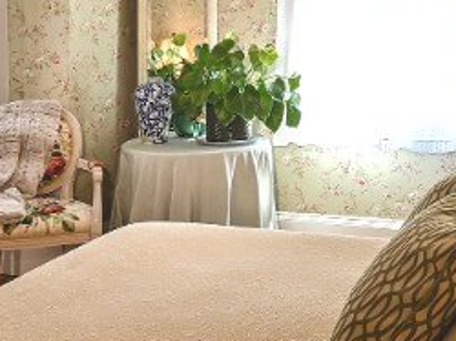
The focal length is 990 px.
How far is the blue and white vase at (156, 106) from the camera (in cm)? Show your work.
Opposite edges: (154, 76), (153, 143)
Actual size: about 33.6 cm
Size in pixels = sqrt((154 - 153)^2 + (143 - 76)^2) = 67 px
Depth = focal length * actual size / size in pixels = 990 * 33.6 / 67 = 496.5 cm
